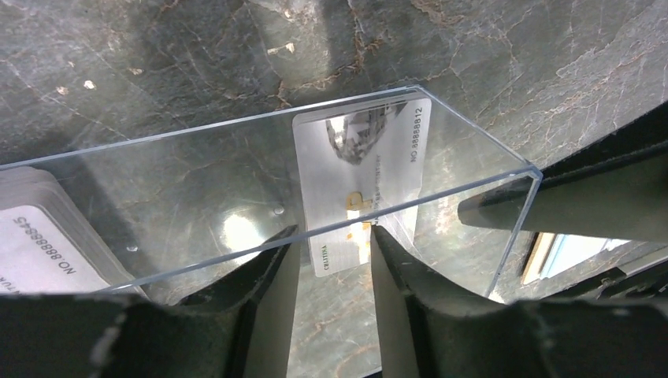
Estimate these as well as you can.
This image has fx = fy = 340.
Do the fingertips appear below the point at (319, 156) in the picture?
Yes.
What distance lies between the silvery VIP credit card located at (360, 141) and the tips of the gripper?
Estimated at 0.043 m.
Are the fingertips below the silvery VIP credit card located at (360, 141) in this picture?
Yes.
